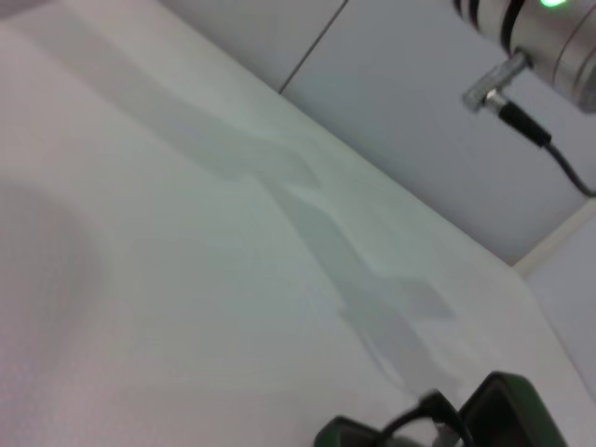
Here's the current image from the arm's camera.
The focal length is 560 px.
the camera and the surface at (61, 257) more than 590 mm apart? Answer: No
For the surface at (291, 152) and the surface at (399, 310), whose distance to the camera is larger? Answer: The surface at (291, 152)
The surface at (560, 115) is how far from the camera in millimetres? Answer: 616 mm
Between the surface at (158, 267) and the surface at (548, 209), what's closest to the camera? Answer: The surface at (158, 267)
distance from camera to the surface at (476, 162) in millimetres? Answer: 648 mm
